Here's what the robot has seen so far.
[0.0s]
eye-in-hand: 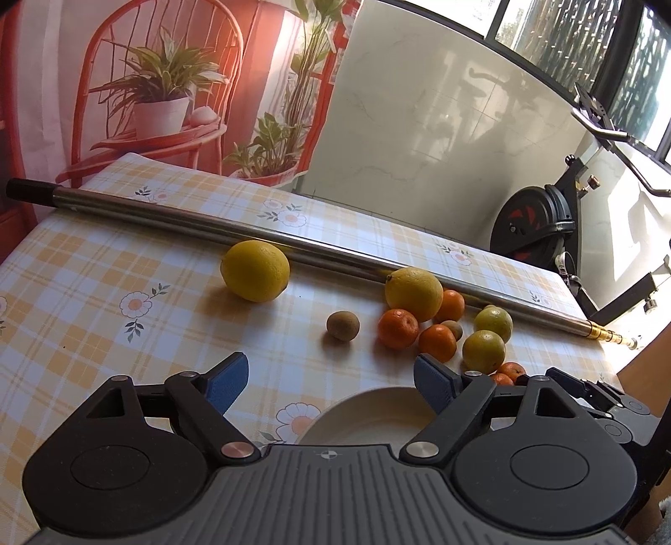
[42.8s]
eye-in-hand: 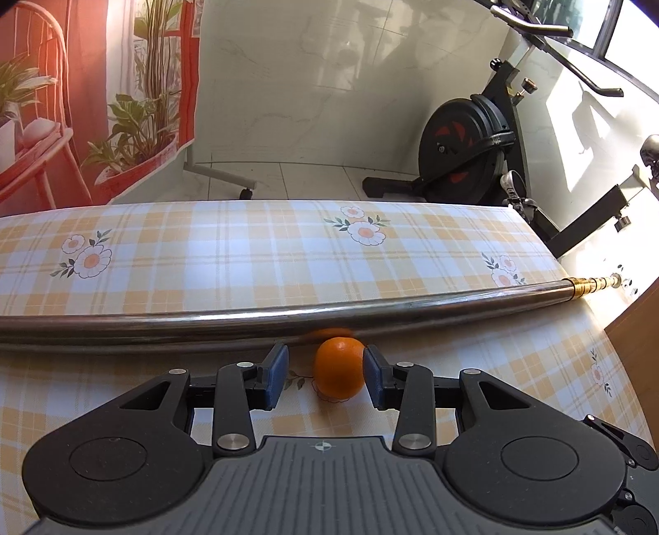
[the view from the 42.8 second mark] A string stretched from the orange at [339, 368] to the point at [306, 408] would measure 0.036 metres.
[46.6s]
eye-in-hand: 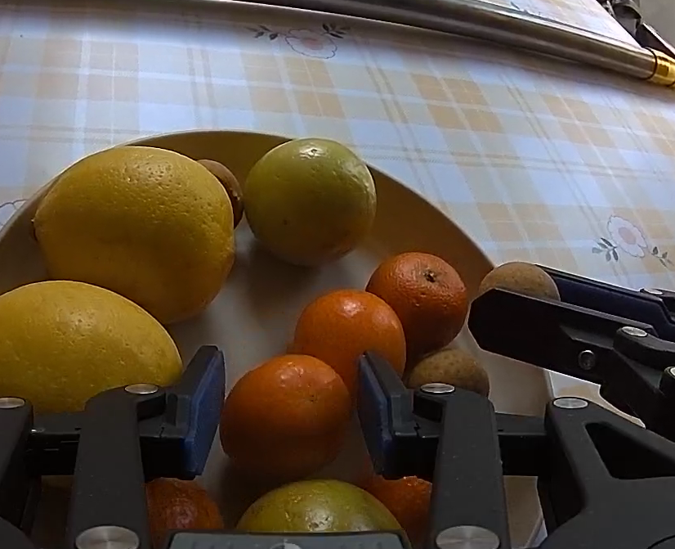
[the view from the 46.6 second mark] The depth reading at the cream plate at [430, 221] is 0.243 metres.
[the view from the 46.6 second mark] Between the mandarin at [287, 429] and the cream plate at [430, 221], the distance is 0.127 metres.
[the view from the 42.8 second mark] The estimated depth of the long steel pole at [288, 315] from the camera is 0.191 metres.
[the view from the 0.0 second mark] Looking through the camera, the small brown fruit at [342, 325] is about 0.270 metres away.
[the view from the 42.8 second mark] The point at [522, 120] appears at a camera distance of 0.920 metres.
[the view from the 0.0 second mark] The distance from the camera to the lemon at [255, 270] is 0.255 metres.
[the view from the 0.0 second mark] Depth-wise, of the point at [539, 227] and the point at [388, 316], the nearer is the point at [388, 316].
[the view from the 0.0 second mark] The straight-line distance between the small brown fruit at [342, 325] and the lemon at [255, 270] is 0.088 metres.
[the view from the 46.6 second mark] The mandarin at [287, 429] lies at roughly 0.142 metres from the camera.
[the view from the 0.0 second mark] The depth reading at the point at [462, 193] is 1.411 metres.
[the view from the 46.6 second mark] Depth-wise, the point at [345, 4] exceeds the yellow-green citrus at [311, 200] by 0.147 metres.
